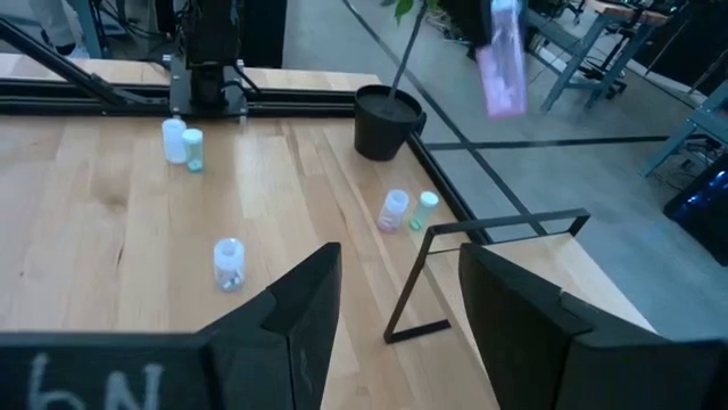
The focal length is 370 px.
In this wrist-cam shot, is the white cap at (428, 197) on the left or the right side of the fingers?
right
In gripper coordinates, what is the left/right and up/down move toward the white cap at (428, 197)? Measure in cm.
right by 8.3 cm / down by 12.8 cm
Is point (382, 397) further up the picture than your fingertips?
no
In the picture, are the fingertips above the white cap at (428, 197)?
no
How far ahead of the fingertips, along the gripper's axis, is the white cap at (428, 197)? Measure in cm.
41.2 cm
